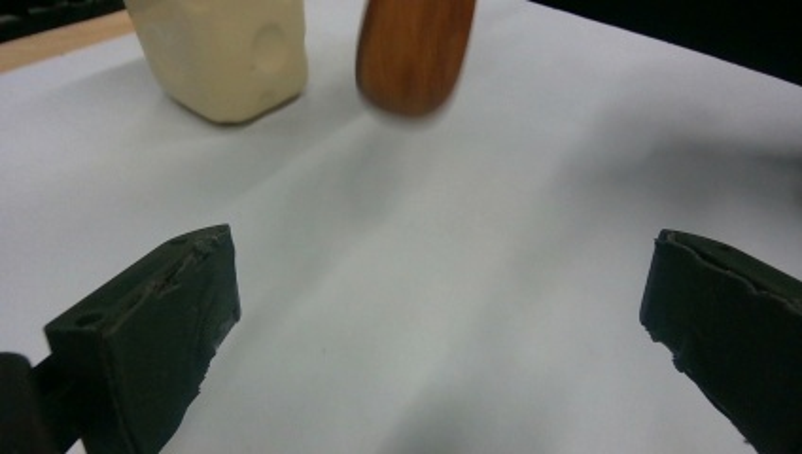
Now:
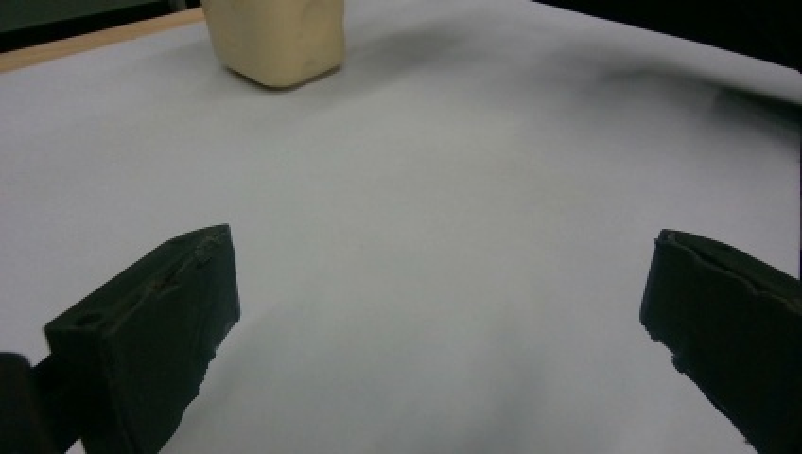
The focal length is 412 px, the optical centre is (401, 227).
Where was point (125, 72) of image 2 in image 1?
[49, 103]
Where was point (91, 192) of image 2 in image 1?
out of view
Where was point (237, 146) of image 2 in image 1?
[179, 207]
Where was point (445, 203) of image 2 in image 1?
[420, 282]
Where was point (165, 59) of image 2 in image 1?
[99, 83]
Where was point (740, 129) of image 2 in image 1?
[742, 166]
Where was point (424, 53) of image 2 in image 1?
hidden
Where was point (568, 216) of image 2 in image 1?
[559, 295]
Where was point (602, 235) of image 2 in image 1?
[597, 320]
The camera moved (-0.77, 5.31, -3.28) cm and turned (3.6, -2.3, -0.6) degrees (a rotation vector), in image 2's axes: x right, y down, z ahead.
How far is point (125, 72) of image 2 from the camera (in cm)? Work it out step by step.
Same point in image 1: (49, 103)
Lens distortion: small
With the camera's turn undone = (49, 103) rotated by (-3.6, 2.3, 0.6) degrees = (83, 131)
Parallax in y = 131 - 72 = 59 px
Pixels from centre = 131 - 227 = -96 px
Depth = (focal length × move down - pixels from centre × move ahead) / parallax = (412 × 5.31 - (-96) × (-3.28)) / 59 = (2187.72 - 314.88) / 59 = 1872.84 / 59 = 31.7 cm
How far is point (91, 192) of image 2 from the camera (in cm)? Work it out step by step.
Same point in image 1: out of view, so can't triangulate
Estimated depth ≈ 21.9 cm
